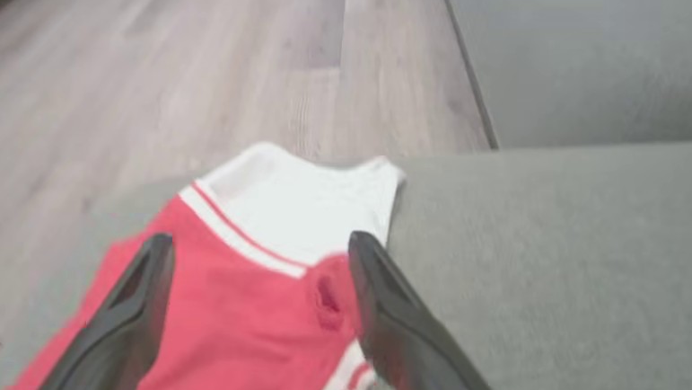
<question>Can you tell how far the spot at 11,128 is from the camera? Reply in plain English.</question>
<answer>The depth is 104.6 centimetres.</answer>
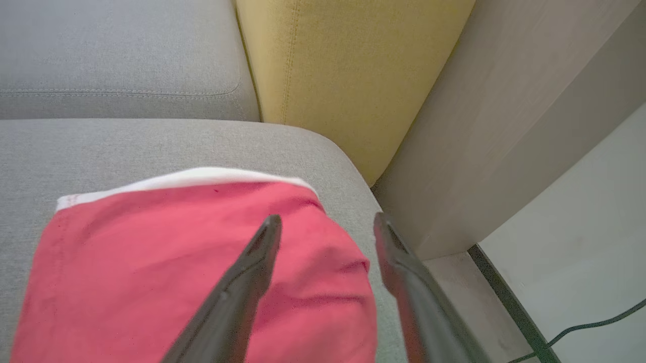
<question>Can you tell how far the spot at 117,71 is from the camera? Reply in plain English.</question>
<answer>The depth is 37.5 centimetres.</answer>
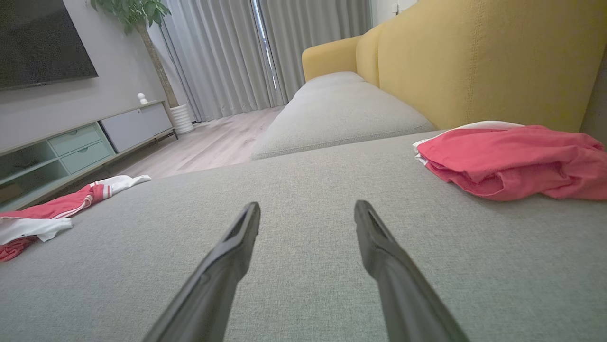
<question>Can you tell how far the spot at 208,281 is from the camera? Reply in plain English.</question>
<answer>The depth is 6.8 centimetres.</answer>
